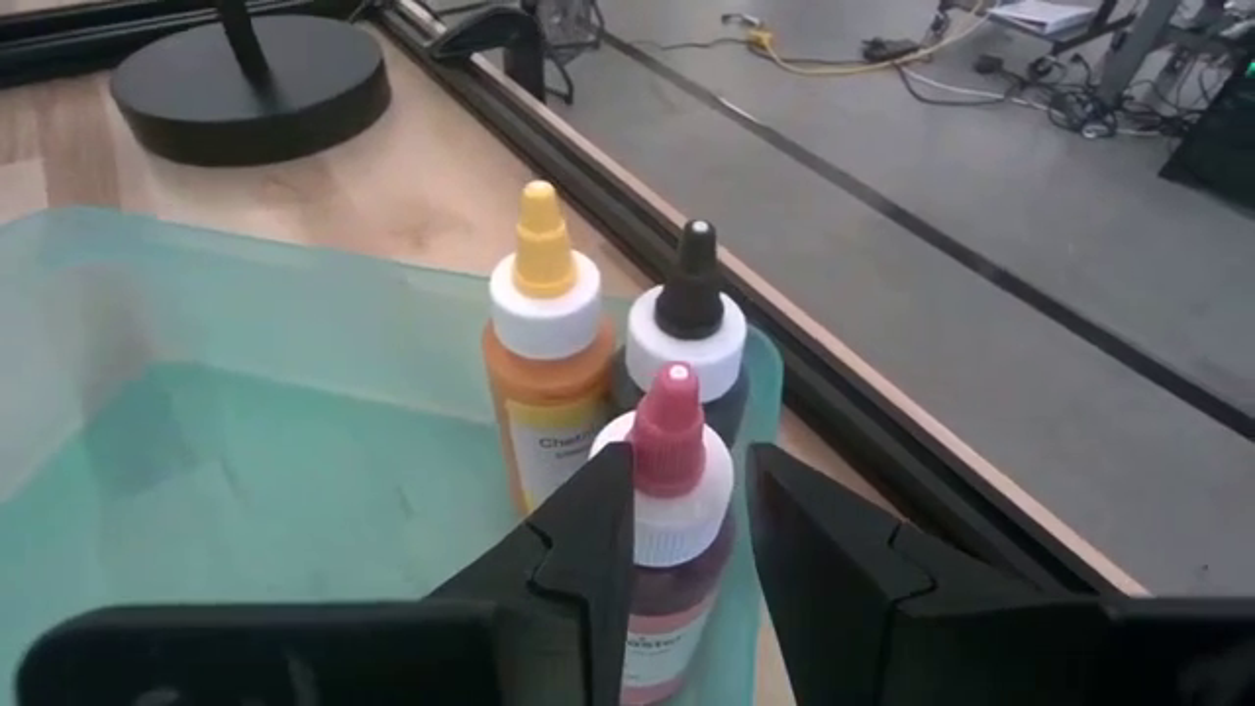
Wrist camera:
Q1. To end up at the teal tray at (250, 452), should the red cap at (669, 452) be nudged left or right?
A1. left

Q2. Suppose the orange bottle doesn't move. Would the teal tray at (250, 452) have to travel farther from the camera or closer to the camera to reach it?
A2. closer

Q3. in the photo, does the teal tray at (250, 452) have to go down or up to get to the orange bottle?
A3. up

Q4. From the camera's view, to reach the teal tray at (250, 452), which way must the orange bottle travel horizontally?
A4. left

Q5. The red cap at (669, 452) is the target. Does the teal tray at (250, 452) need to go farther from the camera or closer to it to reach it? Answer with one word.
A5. closer

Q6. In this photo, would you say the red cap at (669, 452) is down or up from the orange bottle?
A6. down

